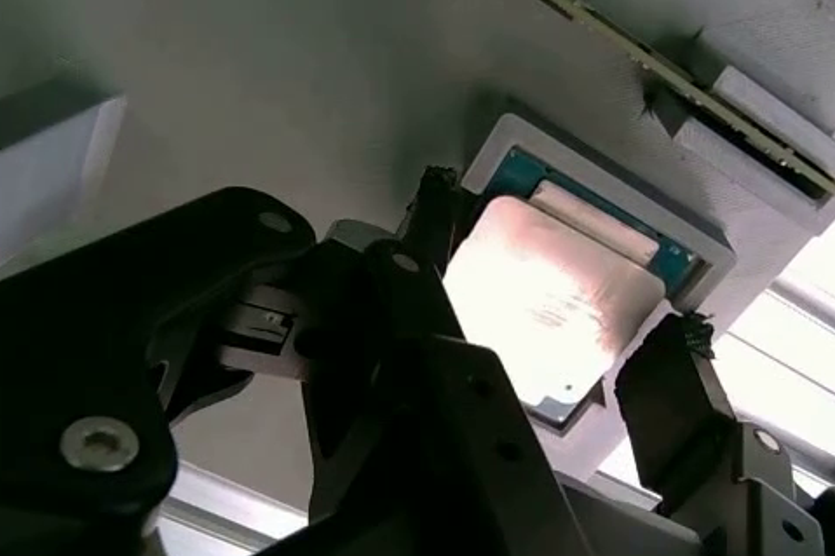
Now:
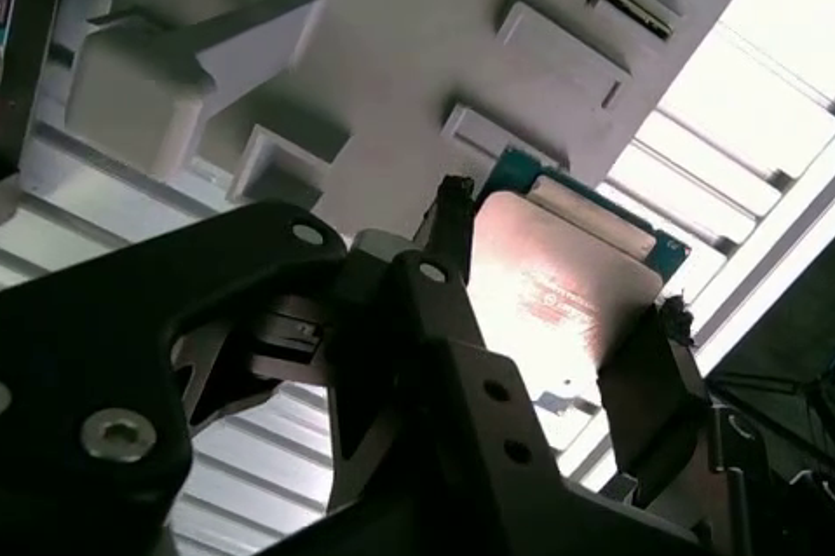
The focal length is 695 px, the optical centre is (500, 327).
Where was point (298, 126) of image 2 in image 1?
hidden
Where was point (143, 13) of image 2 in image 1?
out of view
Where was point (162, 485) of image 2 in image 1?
on the gripper
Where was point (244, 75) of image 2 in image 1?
out of view
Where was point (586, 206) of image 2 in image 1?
moved
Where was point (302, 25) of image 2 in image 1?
[74, 156]
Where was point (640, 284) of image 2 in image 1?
moved
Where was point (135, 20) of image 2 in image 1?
out of view
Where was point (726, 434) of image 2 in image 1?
on the gripper
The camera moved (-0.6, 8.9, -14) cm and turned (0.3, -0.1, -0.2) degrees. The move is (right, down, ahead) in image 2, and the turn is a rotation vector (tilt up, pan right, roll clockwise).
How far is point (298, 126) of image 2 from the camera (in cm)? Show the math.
Match in image 1: hidden, so can't triangulate
Depth by eye ≈ 30.0 cm
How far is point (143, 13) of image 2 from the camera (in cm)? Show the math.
Match in image 1: out of view, so can't triangulate
Depth by eye ≈ 28.8 cm
